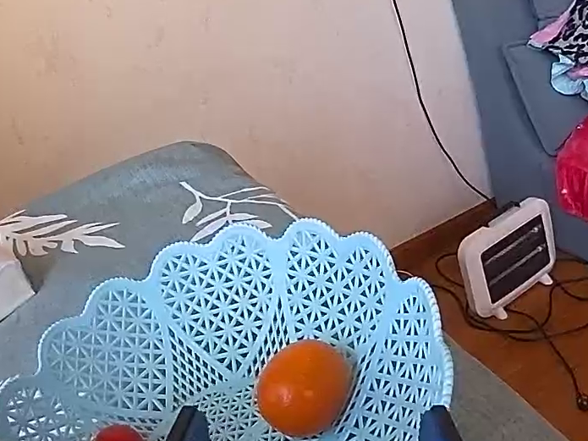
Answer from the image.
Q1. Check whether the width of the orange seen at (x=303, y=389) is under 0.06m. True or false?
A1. True

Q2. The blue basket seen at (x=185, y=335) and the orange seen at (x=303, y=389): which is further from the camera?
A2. The blue basket

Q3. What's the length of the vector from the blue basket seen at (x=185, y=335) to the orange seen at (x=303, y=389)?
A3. 0.098m

